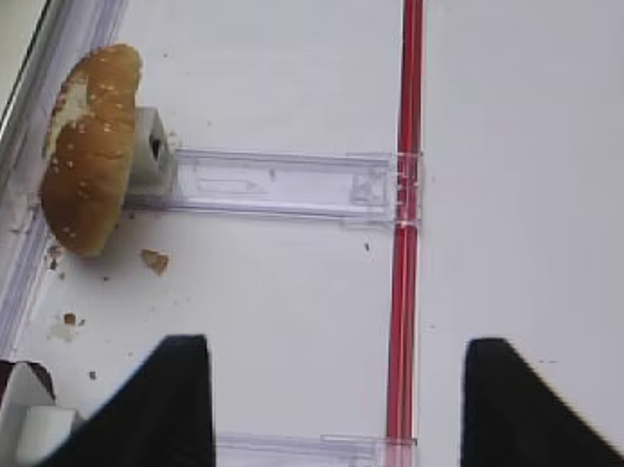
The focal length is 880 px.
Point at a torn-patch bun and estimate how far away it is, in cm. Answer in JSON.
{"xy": [89, 149], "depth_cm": 33.4}
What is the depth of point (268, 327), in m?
0.366
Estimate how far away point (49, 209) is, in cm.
35.2
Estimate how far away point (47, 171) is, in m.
0.348
